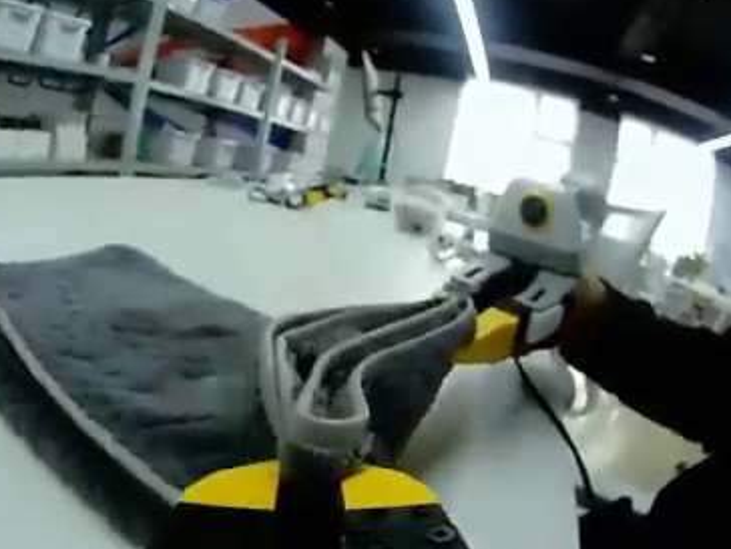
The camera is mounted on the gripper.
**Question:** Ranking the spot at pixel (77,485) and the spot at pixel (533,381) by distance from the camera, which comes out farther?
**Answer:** Of the spot at pixel (77,485) and the spot at pixel (533,381), the camera is farther from the spot at pixel (533,381).

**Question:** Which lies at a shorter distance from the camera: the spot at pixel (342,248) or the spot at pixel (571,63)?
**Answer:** Of the spot at pixel (342,248) and the spot at pixel (571,63), nearest the camera position is the spot at pixel (342,248).

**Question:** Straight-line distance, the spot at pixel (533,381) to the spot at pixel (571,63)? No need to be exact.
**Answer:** The spot at pixel (533,381) and the spot at pixel (571,63) sit about 5.2 m from each other.

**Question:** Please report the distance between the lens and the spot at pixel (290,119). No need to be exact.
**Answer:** Measured from the camera, the spot at pixel (290,119) is 4.1 m away.

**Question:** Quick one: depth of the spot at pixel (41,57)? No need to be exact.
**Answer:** The distance between the lens and the spot at pixel (41,57) is 1.4 m.

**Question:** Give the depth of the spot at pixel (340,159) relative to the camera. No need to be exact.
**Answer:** In this image, the depth of the spot at pixel (340,159) is roughly 6.2 m.

